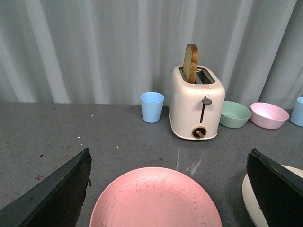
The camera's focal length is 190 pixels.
<question>Which vertical way does the arm shift, in its camera's picture, to aim straight at the pink plate near (x=156, y=201)? Reply in plain English.</question>
<answer>To point right at the pink plate near (x=156, y=201), the image-frame shift for the gripper is down.</answer>
<question>how far ahead of the gripper tips is the pink plate near (x=156, y=201) along its axis
Reply in plain English.</question>
<answer>Depth-wise, along the approach, the pink plate near (x=156, y=201) lies in front of the fingers by 16.9 cm.</answer>
